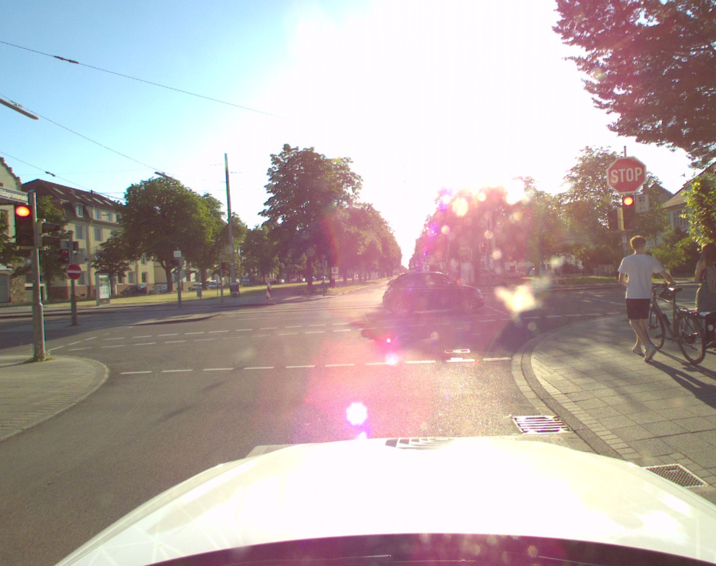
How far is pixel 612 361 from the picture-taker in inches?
235

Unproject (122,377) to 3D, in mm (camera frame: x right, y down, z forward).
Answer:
(-3728, 1496, 7448)

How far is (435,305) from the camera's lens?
14.2 meters

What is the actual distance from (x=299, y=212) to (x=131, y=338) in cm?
2665

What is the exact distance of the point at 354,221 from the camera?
153ft

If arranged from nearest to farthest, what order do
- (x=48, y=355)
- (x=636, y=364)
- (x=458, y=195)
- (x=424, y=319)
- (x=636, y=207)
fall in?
(x=636, y=364)
(x=48, y=355)
(x=424, y=319)
(x=636, y=207)
(x=458, y=195)

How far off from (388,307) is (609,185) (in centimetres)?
740

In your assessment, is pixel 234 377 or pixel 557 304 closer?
pixel 234 377

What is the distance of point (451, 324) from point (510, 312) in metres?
3.24

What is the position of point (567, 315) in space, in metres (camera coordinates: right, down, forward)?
(6.35, 0.98, 12.10)

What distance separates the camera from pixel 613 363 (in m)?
5.88

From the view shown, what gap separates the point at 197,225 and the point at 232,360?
5633 cm

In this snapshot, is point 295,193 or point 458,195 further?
point 458,195

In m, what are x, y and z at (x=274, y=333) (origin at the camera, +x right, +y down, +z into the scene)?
(-2.21, 1.36, 12.04)

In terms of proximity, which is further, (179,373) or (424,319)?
(424,319)

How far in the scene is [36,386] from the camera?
7.02 meters

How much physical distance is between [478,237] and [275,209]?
58.8 ft

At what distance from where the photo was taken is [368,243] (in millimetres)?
61927

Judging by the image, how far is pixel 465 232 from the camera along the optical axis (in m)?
36.8

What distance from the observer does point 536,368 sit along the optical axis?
626 centimetres

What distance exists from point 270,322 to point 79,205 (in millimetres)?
65061

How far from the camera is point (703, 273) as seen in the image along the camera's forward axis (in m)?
5.88

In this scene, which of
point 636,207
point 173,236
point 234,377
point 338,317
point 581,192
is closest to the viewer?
point 234,377
